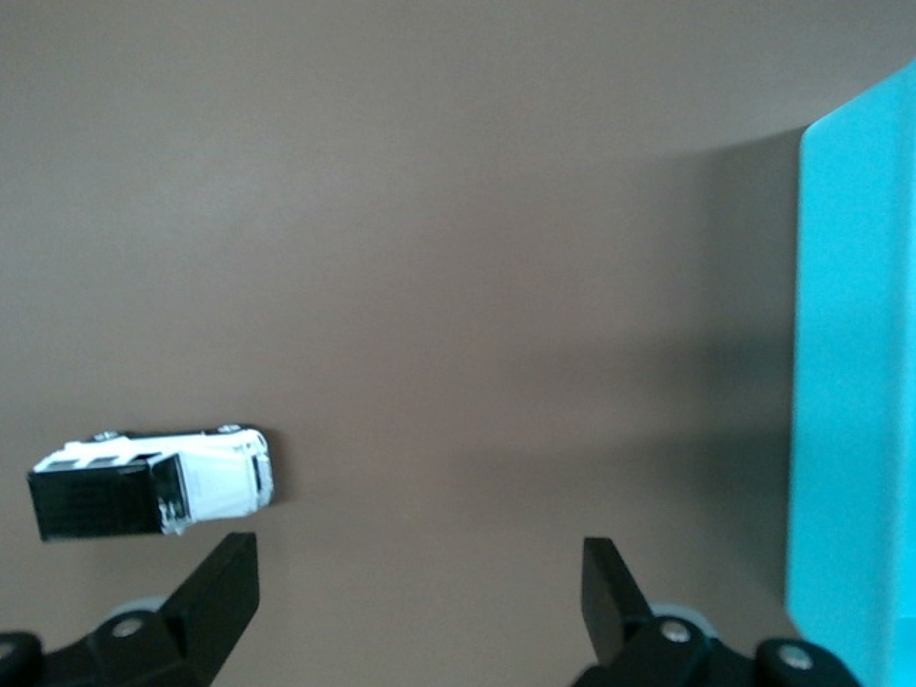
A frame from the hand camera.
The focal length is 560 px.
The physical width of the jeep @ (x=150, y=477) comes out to 5.8 cm.
